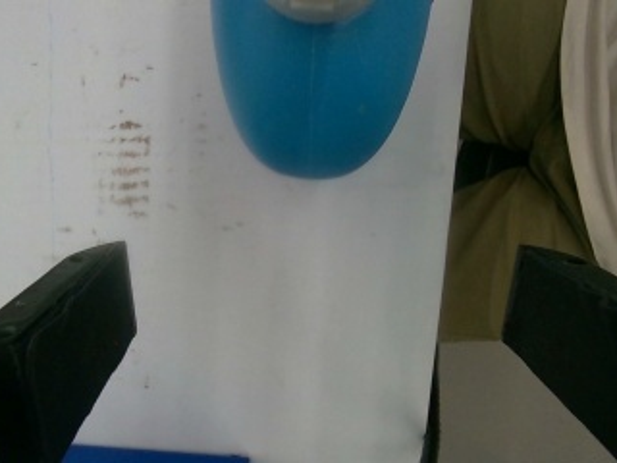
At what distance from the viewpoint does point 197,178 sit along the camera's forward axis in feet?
1.003

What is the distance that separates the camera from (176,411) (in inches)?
12.88

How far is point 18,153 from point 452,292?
1.306ft

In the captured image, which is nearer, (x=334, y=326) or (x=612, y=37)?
(x=334, y=326)

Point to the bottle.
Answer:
[321,95]

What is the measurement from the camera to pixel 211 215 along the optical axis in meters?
0.309

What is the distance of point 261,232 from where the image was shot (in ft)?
1.020

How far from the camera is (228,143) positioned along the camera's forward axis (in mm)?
303

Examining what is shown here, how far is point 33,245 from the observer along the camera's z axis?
310mm

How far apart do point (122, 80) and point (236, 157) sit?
0.332 ft

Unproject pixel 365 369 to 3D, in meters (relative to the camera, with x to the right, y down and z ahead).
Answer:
(0.043, 0.106, 0.324)

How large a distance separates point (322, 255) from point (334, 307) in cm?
4.1

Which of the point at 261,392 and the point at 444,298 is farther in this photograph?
the point at 444,298

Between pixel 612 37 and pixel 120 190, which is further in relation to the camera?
pixel 612 37

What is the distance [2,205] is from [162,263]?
134mm

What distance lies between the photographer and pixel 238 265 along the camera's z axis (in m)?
0.313

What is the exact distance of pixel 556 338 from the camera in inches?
3.26

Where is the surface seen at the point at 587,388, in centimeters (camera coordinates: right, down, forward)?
(4.8, 2.7, 7.7)
